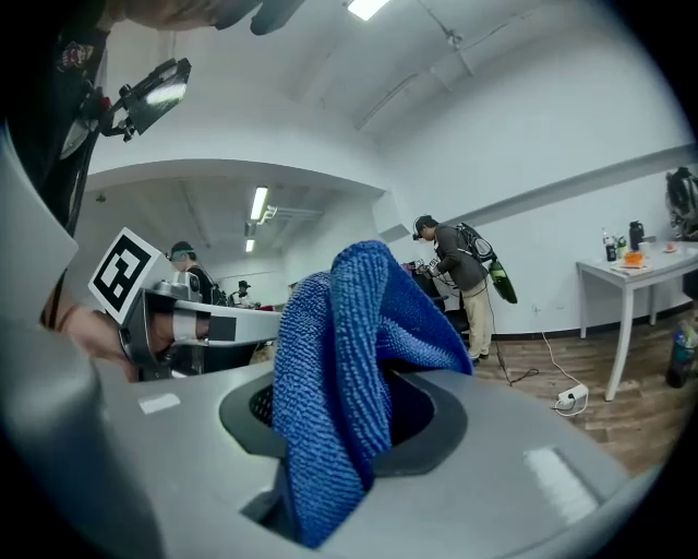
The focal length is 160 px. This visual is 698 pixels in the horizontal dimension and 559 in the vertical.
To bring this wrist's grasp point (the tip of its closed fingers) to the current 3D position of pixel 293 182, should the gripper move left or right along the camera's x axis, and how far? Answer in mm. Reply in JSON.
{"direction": "left", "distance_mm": 541}

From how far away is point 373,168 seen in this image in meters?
1.976

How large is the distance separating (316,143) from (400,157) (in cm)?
117.3

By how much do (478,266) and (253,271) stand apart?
271.56 inches

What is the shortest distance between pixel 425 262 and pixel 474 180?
114.3 centimetres

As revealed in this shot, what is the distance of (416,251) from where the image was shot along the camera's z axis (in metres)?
2.057

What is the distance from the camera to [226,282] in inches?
215.64

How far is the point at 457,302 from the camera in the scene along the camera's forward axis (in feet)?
5.696

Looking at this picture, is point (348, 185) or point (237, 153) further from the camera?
point (348, 185)

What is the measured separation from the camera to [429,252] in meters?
2.025

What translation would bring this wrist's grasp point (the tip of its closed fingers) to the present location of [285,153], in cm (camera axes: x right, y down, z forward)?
(-55.9, -116.6, 115.4)

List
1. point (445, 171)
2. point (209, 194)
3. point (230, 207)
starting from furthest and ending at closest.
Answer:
1. point (230, 207)
2. point (209, 194)
3. point (445, 171)

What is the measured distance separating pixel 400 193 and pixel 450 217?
0.772 meters

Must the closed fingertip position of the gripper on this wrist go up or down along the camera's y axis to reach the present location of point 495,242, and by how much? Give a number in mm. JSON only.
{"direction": "up", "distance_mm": 390}

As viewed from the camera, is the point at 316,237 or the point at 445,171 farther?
the point at 316,237

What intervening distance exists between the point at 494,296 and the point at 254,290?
6.991m

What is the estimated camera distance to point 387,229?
213.6 cm

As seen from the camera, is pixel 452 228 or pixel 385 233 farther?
pixel 385 233

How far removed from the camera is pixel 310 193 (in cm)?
332.2

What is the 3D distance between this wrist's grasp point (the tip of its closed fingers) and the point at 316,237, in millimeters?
4251

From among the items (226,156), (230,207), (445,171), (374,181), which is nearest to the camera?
(226,156)

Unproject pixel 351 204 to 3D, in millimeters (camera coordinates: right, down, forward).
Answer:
(87, -1316, 2952)

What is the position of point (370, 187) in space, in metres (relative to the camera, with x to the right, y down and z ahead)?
(0.289, -1.093, 1.906)

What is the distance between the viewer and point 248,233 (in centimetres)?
393.3

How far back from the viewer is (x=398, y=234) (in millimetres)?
2134

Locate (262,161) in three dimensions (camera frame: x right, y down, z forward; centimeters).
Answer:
(-70.7, -95.1, 112.9)

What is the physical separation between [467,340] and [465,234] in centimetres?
119.9
